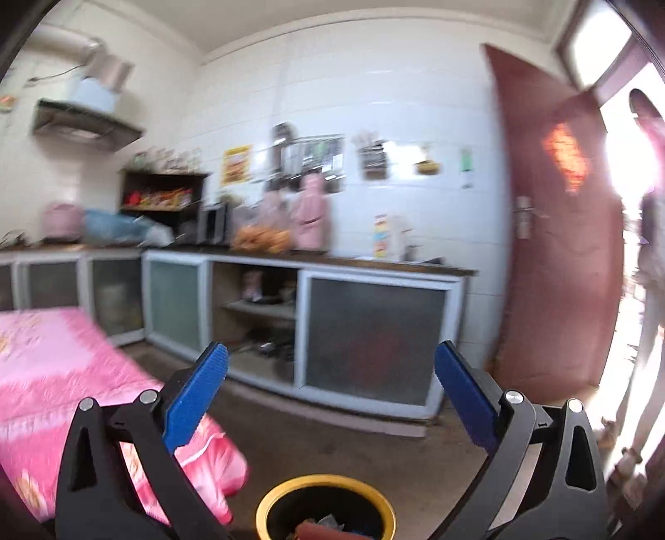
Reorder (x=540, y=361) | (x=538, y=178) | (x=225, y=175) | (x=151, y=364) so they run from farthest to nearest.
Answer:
1. (x=225, y=175)
2. (x=151, y=364)
3. (x=540, y=361)
4. (x=538, y=178)

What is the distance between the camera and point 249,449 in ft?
2.577

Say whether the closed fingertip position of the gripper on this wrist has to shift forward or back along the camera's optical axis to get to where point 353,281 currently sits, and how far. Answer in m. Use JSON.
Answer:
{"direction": "forward", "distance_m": 0.826}

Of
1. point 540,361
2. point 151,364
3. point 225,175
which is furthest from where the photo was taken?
point 225,175

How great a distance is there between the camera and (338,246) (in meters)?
1.527

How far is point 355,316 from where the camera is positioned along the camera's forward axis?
964 mm

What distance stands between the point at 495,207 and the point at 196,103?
273.1 cm

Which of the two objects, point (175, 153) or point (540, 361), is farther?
point (175, 153)

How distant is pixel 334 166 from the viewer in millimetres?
1507

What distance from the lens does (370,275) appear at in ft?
3.016

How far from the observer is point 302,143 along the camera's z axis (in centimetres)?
155.9

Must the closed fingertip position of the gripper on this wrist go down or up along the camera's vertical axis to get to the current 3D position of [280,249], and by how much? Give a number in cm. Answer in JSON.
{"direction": "up", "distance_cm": 13.1}

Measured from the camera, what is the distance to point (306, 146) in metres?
1.553

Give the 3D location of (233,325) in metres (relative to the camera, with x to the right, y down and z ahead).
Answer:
(-0.567, 0.320, 1.372)

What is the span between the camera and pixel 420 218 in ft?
4.500

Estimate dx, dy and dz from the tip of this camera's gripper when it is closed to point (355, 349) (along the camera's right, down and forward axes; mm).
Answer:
(92, 277, 847)

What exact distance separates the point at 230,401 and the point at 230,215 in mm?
1022

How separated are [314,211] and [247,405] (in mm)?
1041

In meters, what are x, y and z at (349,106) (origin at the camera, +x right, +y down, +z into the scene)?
(0.121, -1.103, 1.457)

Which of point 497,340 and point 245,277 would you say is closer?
point 497,340

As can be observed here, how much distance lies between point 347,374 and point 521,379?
90.4 cm

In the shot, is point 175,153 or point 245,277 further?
point 175,153

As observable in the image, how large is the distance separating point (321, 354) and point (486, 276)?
101.4 centimetres

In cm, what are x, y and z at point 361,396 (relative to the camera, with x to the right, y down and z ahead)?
(12.7, 53.3, 98.1)

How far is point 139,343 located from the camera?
1.317 meters

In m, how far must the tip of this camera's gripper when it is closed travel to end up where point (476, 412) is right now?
0.079

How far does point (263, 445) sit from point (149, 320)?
44.40 inches
